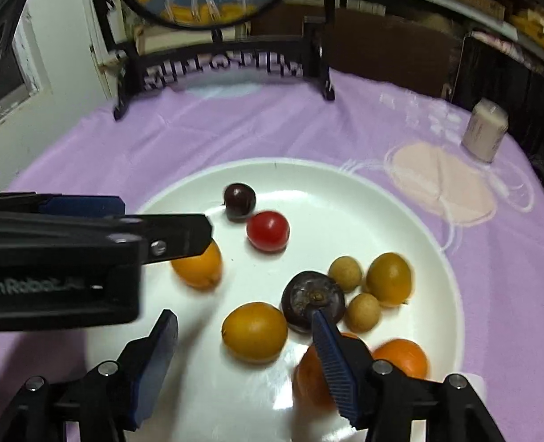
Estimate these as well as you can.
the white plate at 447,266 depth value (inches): 7
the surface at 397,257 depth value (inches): 7
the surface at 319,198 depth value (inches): 9
